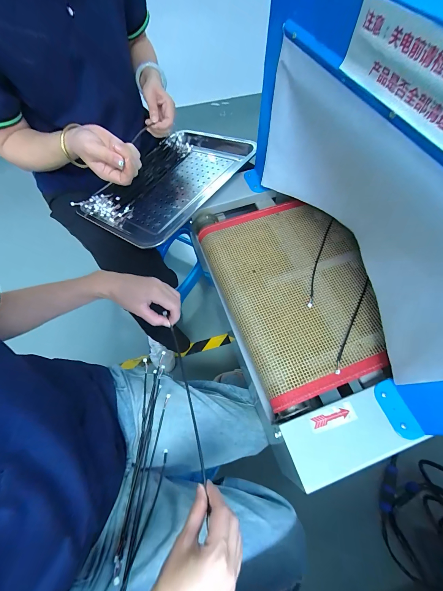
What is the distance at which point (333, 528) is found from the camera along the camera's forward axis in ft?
2.809

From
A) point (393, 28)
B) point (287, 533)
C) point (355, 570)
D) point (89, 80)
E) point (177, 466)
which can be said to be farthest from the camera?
point (355, 570)

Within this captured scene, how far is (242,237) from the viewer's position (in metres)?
0.536

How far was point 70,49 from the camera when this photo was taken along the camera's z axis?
0.478 meters

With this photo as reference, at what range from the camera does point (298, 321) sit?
1.487 ft

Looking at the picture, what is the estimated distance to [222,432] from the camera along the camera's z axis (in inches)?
18.80

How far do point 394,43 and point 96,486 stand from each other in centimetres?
56.9

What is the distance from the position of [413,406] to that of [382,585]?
75.2cm

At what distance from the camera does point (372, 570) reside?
2.417ft

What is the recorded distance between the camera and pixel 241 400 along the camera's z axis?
0.579 metres

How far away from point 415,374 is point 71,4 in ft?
2.660

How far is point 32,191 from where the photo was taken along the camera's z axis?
1.641m

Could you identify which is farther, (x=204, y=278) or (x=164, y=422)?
(x=204, y=278)

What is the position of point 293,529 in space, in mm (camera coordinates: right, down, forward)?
(111, 359, 383)

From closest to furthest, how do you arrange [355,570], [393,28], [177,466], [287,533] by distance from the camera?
1. [393,28]
2. [287,533]
3. [177,466]
4. [355,570]

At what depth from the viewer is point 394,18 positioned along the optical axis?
23.1 centimetres

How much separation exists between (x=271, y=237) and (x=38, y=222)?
189.3 centimetres

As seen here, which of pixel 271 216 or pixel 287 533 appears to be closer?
pixel 287 533

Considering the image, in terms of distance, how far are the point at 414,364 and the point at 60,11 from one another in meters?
0.806

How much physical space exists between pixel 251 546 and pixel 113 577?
0.186 m

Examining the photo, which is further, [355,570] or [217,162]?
[355,570]

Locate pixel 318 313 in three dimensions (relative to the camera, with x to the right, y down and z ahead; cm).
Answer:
(17.7, 3.2, 45.7)

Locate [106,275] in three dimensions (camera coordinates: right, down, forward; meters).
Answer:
(-0.173, -0.031, 0.376)
